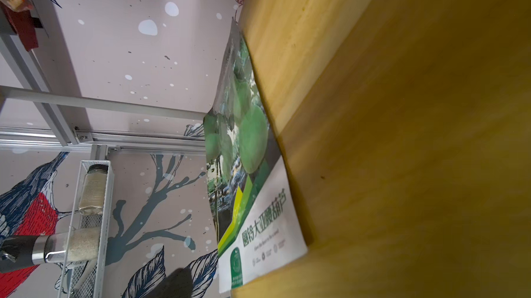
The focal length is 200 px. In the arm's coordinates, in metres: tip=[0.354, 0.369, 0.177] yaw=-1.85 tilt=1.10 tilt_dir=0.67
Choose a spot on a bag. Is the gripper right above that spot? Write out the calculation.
Bag: at (244, 179)
Where the gripper would land: (289, 276)
Error right in the picture ≈ -0.053 m
Error up in the picture ≈ 0.044 m
Picture right, in the arm's axes = (cos(yaw), sin(yaw)) = (cos(-1.85), sin(-1.85)) = (-0.276, -0.961)
Picture up, in the arm's axes = (-sin(yaw), cos(yaw)) = (0.961, -0.276)
Move = error right × picture right + error up × picture up = -0.053 × (-0.276, -0.961) + 0.044 × (0.961, -0.276) = (0.057, 0.039) m
Target = tip + move = (0.354, 0.369) + (0.057, 0.039) = (0.411, 0.408) m
Length of the move = √(0.057² + 0.039²) = 0.069 m
Lined up (within 0.02 m)? 0.069 ≥ 0.02, so no
